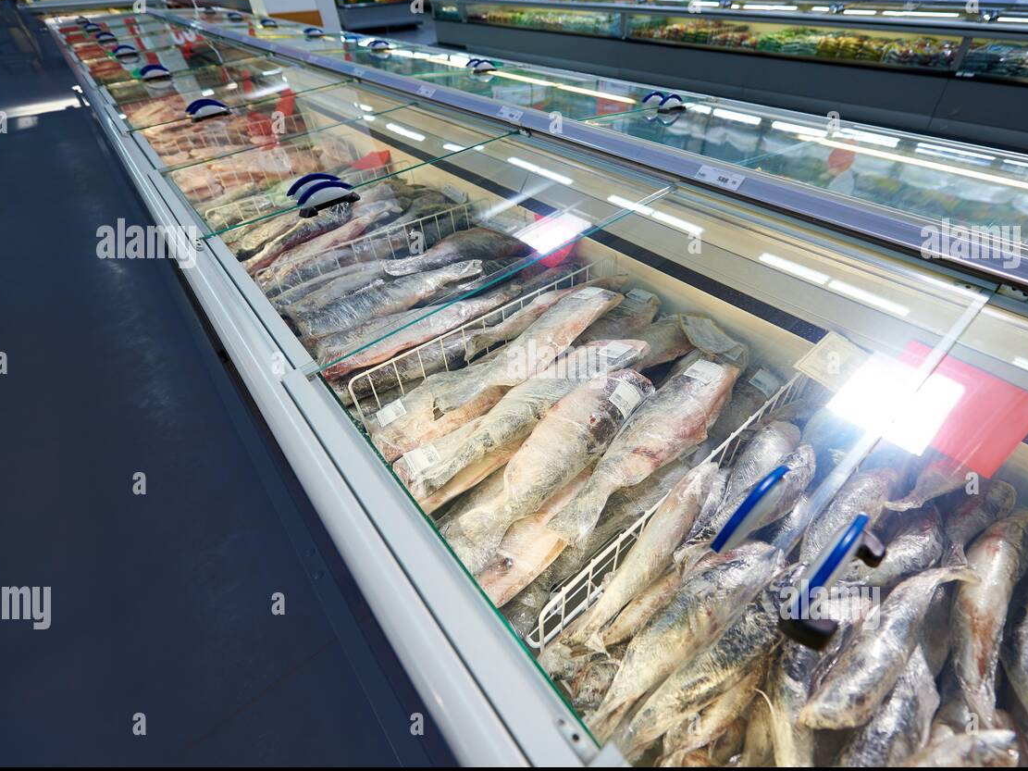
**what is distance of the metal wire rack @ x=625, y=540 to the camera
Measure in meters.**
Close to 0.938 m.

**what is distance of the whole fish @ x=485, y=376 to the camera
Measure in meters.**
Close to 1.107 m.

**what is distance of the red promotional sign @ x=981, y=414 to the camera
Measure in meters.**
Close to 0.837 m.

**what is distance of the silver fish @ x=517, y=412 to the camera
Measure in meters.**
Close to 1.013 m.

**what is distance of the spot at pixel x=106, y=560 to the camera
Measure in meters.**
Close to 1.214 m.

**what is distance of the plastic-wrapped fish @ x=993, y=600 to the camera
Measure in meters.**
Close to 0.719 m.

